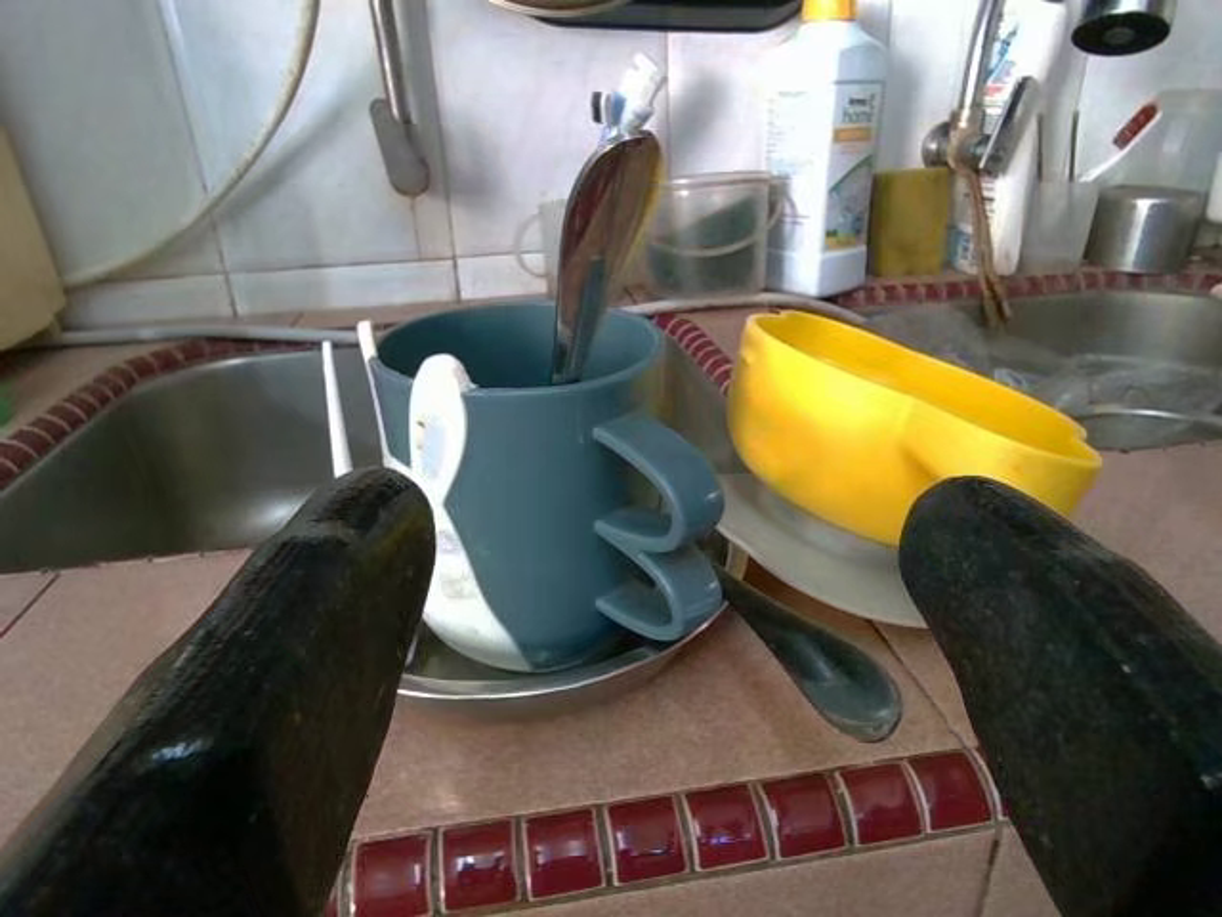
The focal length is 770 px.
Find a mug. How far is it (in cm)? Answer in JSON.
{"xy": [579, 558], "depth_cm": 19.9}
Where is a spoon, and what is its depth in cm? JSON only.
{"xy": [846, 686], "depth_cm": 16.3}
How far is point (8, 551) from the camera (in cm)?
37.8
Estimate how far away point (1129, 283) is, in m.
0.684
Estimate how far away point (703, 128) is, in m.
0.652
